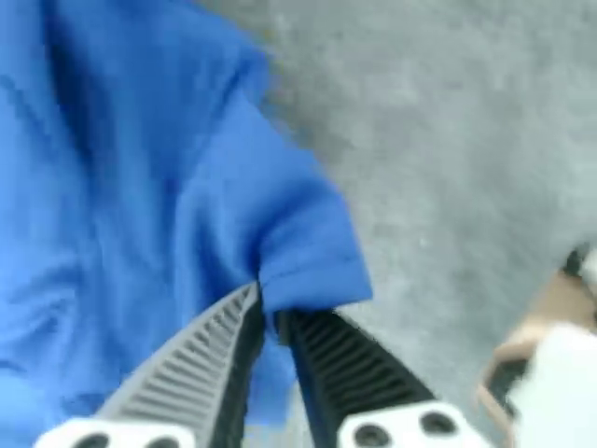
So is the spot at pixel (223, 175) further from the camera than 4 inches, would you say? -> Yes
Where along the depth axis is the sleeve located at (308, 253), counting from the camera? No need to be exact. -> Looks like 5 inches.
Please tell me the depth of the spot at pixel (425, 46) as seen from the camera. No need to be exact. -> Approximately 5 inches.
